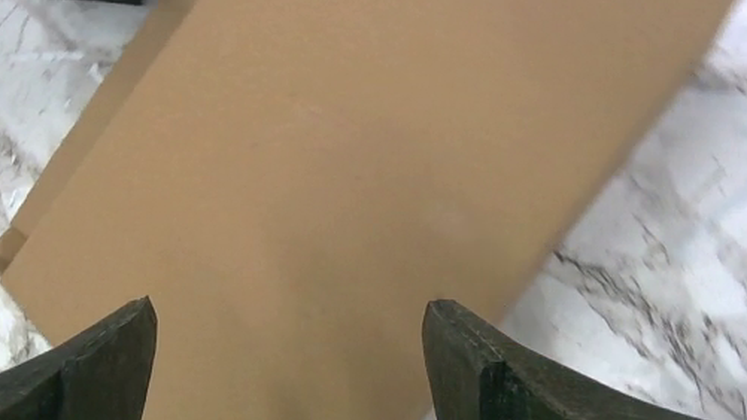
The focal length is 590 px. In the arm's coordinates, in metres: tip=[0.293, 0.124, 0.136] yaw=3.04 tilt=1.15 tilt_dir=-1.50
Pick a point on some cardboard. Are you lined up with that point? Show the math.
Cardboard: at (418, 67)
Going straight down, the gripper lands at: (356, 328)
Gap right in the picture ≈ 0.028 m
Gap up in the picture ≈ 0.094 m
Picture right, in the arm's axes = (cos(yaw), sin(yaw)) = (cos(3.04), sin(3.04)) = (-0.995, 0.101)
Picture up, in the arm's axes = (-sin(yaw), cos(yaw)) = (-0.101, -0.995)
Move = gap right × picture right + gap up × picture up = 0.028 × (-0.995, 0.101) + 0.094 × (-0.101, -0.995) = (-0.037, -0.091) m
Target = tip + move = (0.293, 0.124) + (-0.037, -0.091) = (0.256, 0.033) m
Length of the move = √((-0.037)² + (-0.091)²) = 0.098 m
Lined up (within 0.02 m)? 0.098 ≥ 0.02, so no
